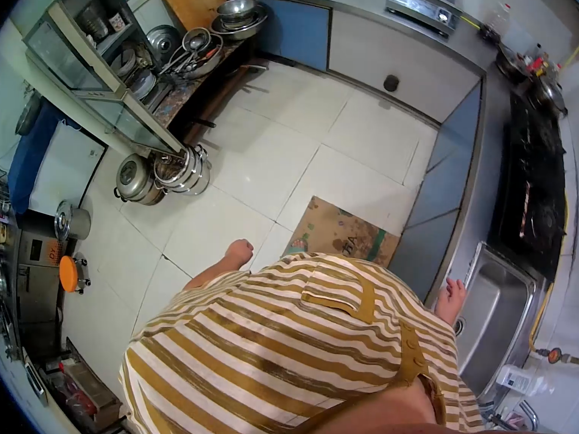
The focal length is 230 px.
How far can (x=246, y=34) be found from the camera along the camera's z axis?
1120 millimetres

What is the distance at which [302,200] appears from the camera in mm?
1425

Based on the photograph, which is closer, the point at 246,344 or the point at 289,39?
the point at 246,344

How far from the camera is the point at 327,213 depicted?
1.370m

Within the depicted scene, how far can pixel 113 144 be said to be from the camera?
113.6 cm

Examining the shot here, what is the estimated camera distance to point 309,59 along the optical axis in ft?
4.729

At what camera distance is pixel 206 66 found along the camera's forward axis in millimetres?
1042

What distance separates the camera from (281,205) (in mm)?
1441

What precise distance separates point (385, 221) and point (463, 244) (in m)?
0.771

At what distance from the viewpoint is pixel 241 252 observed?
615 millimetres

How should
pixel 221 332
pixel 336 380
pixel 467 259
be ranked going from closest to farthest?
1. pixel 336 380
2. pixel 221 332
3. pixel 467 259

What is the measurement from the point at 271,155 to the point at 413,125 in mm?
1058

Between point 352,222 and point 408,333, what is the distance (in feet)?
3.800

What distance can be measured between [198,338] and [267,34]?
1.790 meters

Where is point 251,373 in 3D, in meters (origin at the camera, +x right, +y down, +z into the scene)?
(-0.029, 0.108, 0.134)

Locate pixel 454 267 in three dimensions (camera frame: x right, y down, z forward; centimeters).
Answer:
(49.7, 16.4, 57.1)

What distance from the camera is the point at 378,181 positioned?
4.565 feet

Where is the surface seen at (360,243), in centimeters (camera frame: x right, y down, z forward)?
(41.3, 16.1, 133.2)

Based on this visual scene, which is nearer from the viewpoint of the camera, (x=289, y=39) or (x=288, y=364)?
(x=288, y=364)

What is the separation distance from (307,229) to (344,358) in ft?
3.984

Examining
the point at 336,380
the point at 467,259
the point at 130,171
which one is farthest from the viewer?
the point at 130,171

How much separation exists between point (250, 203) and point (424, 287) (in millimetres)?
1108
